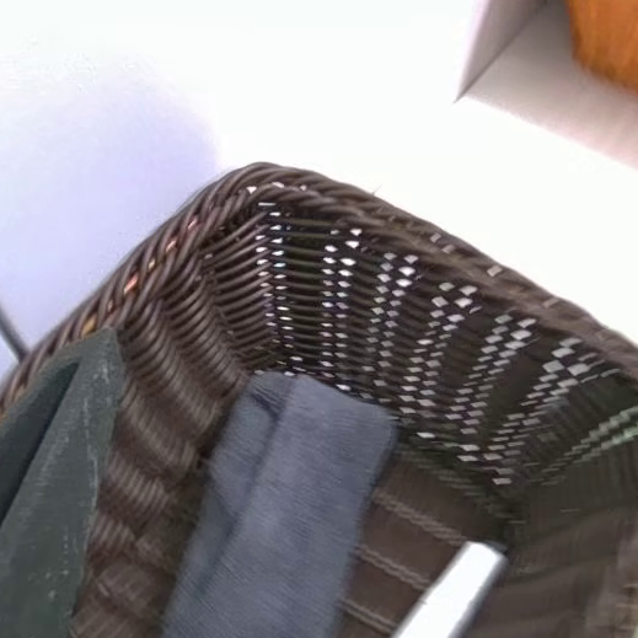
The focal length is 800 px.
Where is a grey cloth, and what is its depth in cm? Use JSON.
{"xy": [309, 438], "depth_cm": 28.1}
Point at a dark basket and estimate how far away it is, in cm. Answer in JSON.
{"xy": [291, 278], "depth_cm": 31.5}
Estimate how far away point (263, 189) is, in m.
0.29
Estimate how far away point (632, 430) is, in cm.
26.1
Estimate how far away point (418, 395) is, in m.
0.32
